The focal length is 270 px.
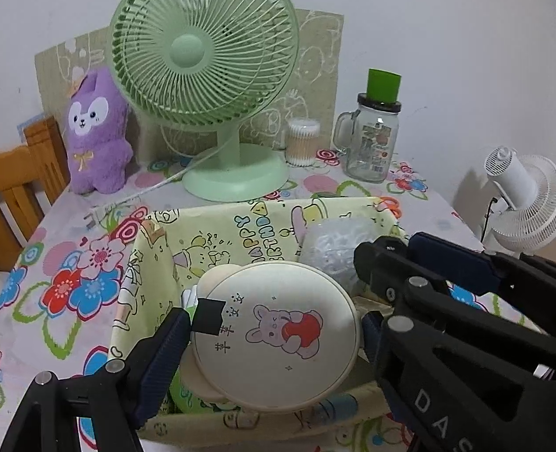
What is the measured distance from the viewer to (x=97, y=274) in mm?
263

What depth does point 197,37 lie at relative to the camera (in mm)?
205

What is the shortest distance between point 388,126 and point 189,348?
1.329 ft

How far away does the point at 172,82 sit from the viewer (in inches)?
9.36

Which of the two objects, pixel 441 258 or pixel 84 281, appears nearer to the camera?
pixel 441 258

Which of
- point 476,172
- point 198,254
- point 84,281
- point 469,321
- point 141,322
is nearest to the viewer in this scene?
point 469,321

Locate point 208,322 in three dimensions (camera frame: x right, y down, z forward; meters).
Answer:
(-0.030, 0.041, 0.109)

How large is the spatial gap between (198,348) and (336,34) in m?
0.521

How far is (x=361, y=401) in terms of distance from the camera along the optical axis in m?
0.096

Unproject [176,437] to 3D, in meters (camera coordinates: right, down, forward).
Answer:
(-0.041, 0.086, 0.080)

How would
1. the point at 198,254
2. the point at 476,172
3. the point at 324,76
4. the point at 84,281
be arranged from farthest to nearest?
the point at 476,172 > the point at 324,76 > the point at 84,281 > the point at 198,254

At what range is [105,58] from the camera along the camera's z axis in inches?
13.57

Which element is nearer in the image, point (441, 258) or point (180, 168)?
point (441, 258)

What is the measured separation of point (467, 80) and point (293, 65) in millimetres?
525

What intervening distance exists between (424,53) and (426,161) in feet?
0.910

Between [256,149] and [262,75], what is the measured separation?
0.210 meters

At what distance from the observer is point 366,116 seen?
0.382 metres

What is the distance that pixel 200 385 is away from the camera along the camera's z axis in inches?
3.54

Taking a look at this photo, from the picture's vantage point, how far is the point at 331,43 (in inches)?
16.13

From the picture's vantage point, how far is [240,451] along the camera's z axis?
143mm

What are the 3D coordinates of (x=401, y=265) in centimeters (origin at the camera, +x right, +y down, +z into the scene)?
(4.9, 1.5, 9.8)

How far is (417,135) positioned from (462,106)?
0.534 ft
